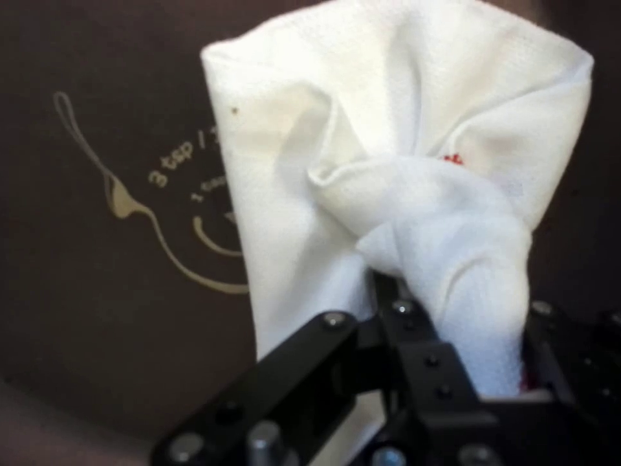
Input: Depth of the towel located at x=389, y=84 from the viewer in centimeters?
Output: about 14.8 centimetres
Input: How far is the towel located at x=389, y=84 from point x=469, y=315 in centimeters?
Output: about 7.5 centimetres
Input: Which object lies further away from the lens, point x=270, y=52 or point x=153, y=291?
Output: point x=153, y=291
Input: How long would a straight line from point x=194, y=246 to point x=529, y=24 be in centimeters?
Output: about 13.2 centimetres
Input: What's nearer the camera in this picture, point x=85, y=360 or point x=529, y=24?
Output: point x=529, y=24
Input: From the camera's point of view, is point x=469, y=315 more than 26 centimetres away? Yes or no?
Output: no
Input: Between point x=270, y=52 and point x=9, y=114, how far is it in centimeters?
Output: about 8.3 centimetres
